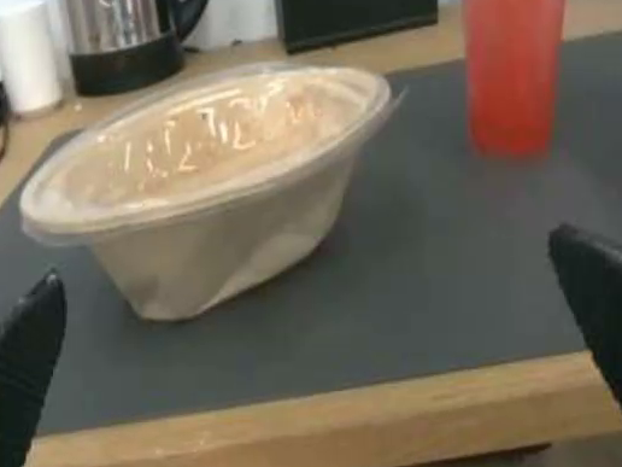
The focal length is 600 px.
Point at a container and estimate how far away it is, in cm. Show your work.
Location: (213, 145)
Endpoints: (173, 89), (267, 278)
Apparent size = √((267 − 173)² + (278 − 89)²) = 211 px
True size ≈ 12.7 cm
Distance from the camera = focal length × true size / apparent size = 600 × 12.7 / 211 = 36.1 cm
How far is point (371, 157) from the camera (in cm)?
45.5
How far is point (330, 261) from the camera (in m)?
0.346
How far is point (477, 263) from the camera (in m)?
0.320
